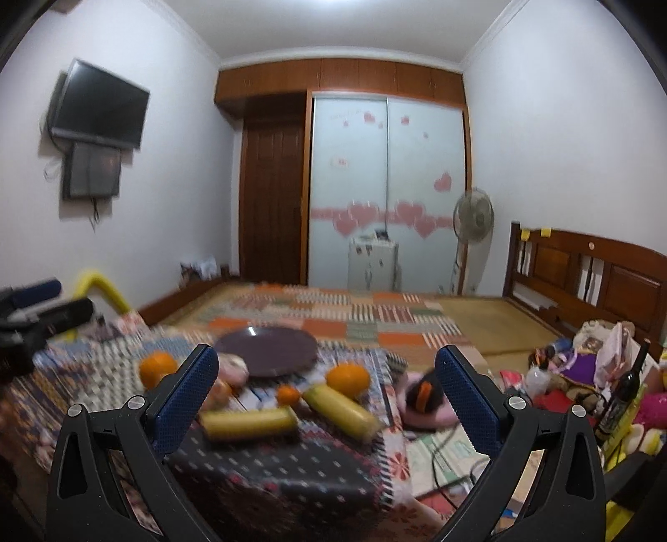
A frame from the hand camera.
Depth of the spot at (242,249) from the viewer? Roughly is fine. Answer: The spot at (242,249) sits about 302cm away.
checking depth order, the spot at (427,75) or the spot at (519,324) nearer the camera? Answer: The spot at (519,324) is closer.
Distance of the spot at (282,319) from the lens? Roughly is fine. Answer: Somewhere near 108cm.
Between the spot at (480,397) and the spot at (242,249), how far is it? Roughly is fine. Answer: Around 316cm, point to point.
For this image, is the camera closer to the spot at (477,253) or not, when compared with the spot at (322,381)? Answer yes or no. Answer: No
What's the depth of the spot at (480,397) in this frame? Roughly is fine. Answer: It's 7cm away.
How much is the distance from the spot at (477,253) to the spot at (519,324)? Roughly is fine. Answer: I get 100cm.
